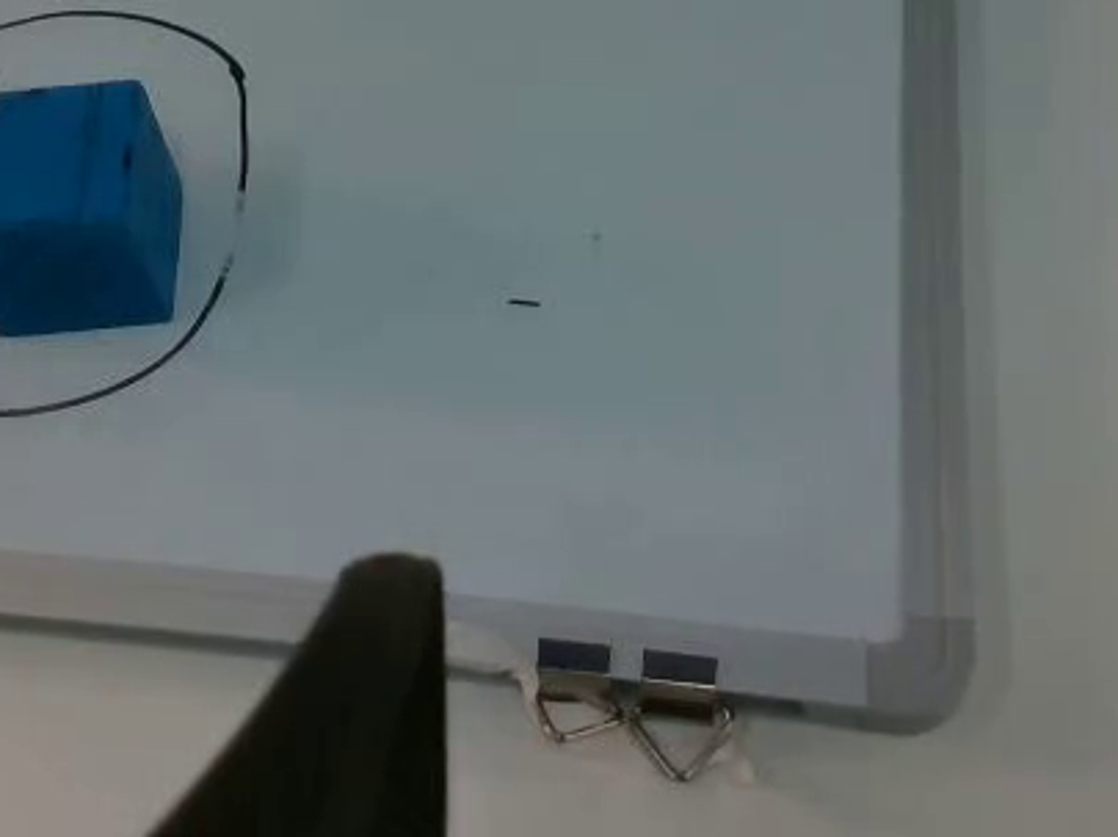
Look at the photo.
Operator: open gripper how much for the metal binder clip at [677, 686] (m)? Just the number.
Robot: 0.024
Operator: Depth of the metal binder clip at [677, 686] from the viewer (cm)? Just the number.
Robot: 39.1
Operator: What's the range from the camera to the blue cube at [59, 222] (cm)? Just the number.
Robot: 43.3
